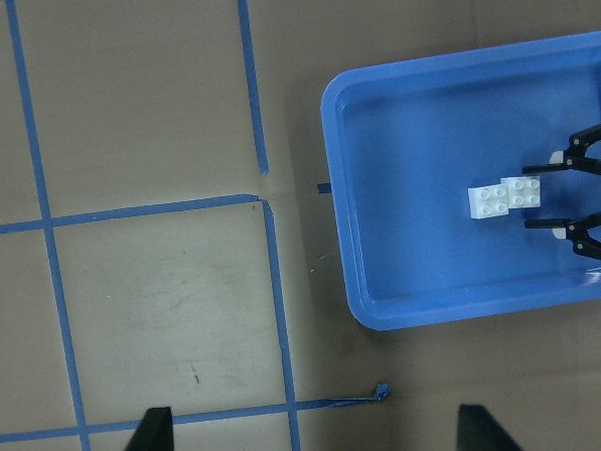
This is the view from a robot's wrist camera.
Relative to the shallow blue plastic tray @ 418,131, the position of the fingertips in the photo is lower.
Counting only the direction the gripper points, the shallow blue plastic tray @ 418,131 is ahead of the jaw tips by 35cm.
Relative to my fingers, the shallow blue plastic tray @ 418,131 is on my right.
